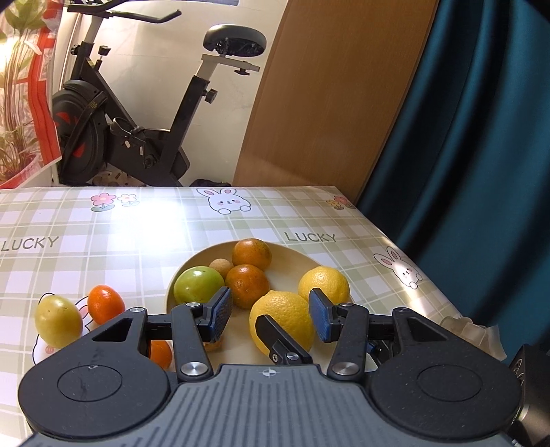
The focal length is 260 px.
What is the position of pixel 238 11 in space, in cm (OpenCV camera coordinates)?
(-13.7, -95.1, 80.7)

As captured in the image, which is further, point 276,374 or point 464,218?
point 464,218

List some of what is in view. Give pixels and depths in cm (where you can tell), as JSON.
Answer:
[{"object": "yellow-green fruit", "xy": [58, 322], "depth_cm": 14.1}, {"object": "green checked cloth", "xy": [103, 234], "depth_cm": 27.8}, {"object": "green apple", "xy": [198, 284], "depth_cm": 21.5}, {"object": "wooden panel", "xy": [327, 103], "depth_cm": 50.6}, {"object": "cream plate", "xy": [292, 261], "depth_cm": 31.1}, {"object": "small brown fruit", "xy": [220, 266]}]

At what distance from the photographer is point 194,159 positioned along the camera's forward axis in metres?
1.276

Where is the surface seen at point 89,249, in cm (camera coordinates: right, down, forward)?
(-21.5, 2.2, 25.2)

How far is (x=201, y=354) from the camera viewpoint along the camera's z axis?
2.71 inches

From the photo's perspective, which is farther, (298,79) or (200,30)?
(200,30)

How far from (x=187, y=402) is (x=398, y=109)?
2.074ft

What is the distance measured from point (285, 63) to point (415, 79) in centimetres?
29.7

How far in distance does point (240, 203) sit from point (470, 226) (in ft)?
1.405

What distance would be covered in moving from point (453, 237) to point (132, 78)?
1.436 metres

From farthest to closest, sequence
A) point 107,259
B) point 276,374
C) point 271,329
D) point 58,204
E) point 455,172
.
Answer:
point 455,172 > point 58,204 > point 107,259 > point 271,329 > point 276,374

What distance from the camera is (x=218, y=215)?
0.380m

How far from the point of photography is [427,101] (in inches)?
17.34

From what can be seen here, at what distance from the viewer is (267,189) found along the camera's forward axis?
0.498m

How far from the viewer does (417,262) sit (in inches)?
19.04

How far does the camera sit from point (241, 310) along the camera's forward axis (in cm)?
25.1

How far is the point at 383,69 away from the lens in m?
0.444
